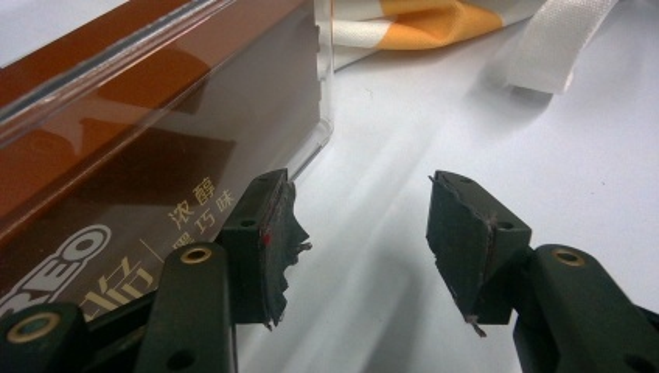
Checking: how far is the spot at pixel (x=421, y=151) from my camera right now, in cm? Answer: Around 14.7 cm.
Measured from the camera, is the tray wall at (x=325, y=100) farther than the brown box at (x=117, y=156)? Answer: Yep
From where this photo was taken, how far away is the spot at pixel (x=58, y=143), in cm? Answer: It's about 6.6 cm away.
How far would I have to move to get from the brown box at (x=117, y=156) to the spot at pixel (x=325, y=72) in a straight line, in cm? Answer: Looks like 8.3 cm.
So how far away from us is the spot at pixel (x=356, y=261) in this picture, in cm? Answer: The depth is 11.9 cm.
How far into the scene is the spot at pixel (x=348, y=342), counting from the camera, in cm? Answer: It's about 10.4 cm away.
